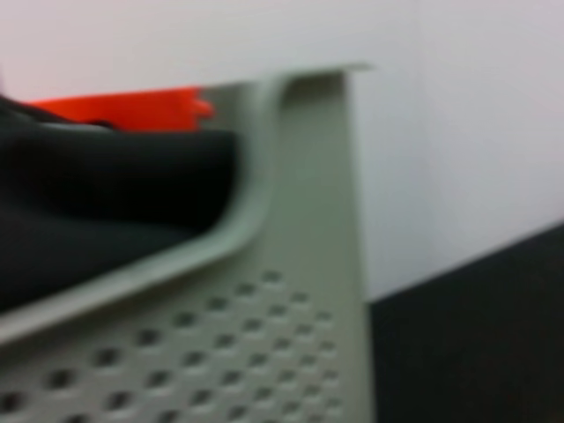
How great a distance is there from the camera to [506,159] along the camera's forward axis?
0.678m

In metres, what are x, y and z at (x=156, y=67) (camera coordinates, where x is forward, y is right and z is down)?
(0.432, -0.096, -0.118)

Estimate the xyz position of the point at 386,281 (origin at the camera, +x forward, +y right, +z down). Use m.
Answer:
(0.614, 0.126, 0.077)

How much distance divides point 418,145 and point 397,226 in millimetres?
93

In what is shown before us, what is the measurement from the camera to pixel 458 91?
0.622 metres

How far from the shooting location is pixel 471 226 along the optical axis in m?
0.671

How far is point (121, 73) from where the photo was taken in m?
0.418

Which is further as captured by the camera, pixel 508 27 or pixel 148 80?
pixel 508 27

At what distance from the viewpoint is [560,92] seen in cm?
69.0

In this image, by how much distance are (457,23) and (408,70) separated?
0.084m

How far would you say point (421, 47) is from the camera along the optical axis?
580 millimetres

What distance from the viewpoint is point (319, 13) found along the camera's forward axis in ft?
1.660

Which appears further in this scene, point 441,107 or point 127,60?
point 441,107

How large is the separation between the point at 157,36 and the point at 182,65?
0.030m

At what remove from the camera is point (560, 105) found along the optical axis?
2.284 feet

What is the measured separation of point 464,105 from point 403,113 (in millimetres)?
93

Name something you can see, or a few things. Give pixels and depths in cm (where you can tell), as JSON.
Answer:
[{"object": "dark cloth", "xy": [97, 212]}, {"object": "plain pale wall", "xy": [459, 133], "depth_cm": 63.4}]
